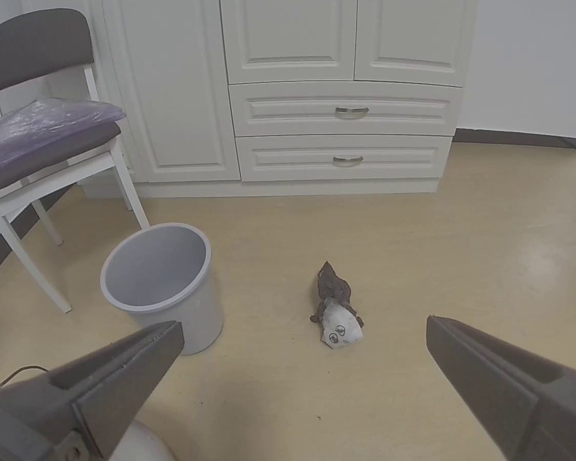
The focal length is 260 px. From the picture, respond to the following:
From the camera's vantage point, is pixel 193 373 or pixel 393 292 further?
pixel 393 292

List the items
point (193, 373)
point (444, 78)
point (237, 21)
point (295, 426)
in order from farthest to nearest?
1. point (444, 78)
2. point (237, 21)
3. point (193, 373)
4. point (295, 426)

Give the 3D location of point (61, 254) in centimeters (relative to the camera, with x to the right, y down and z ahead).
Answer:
(-85.2, 11.6, 83.1)

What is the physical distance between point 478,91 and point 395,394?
158.6 centimetres

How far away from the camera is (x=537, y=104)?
3.832ft

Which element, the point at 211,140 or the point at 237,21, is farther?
the point at 211,140

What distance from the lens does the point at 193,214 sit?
992 mm

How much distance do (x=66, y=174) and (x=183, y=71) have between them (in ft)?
1.548

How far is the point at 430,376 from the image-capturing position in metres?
0.514

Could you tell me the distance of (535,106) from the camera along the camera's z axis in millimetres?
1180

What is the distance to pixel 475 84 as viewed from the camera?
116.1cm

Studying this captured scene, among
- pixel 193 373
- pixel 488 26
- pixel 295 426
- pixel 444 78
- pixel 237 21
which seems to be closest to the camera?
pixel 295 426

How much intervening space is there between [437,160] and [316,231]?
0.541 meters

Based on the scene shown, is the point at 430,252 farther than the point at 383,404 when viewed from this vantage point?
Yes

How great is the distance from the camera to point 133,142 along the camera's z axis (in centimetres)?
89.1

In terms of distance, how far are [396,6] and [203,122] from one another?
0.719 meters

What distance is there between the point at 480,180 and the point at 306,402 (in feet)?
3.939

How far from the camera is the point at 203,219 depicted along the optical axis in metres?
0.969

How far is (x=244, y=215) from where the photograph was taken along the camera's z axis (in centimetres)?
97.7

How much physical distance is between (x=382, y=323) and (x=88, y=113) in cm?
87.2

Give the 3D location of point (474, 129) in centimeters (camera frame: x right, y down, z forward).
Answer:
(116.2, -59.5, 134.2)

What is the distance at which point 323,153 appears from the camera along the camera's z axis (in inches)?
35.57

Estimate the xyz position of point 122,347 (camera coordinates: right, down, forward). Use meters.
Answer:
(-0.047, 0.035, 0.067)
